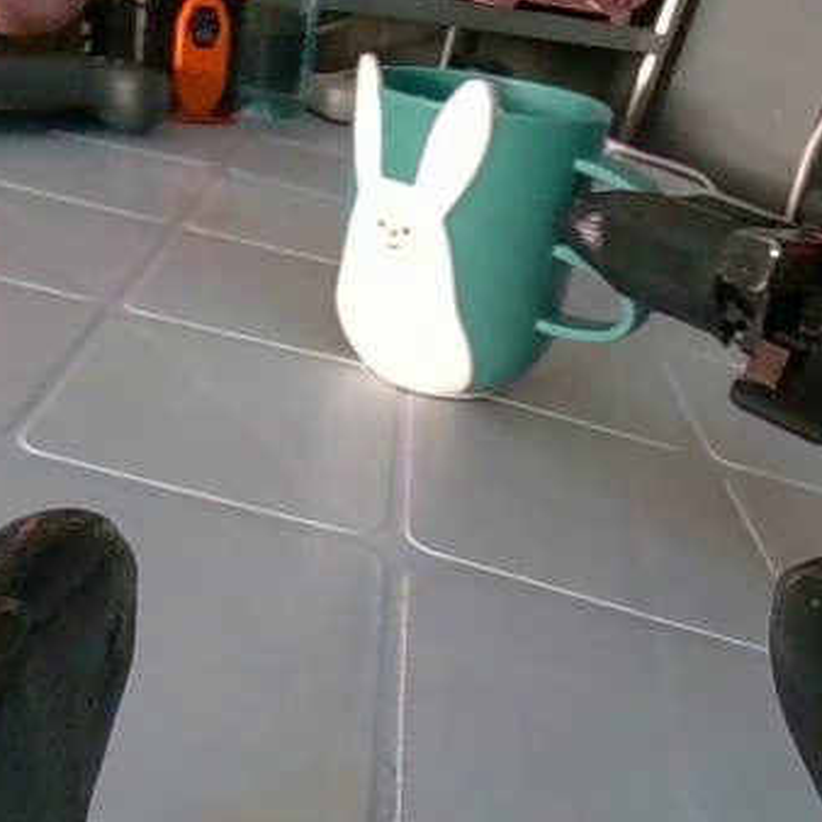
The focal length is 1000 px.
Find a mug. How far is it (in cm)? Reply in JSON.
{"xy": [463, 227], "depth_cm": 30.1}
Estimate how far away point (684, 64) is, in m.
1.01
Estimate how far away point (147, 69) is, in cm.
56.8
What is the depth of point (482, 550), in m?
0.27
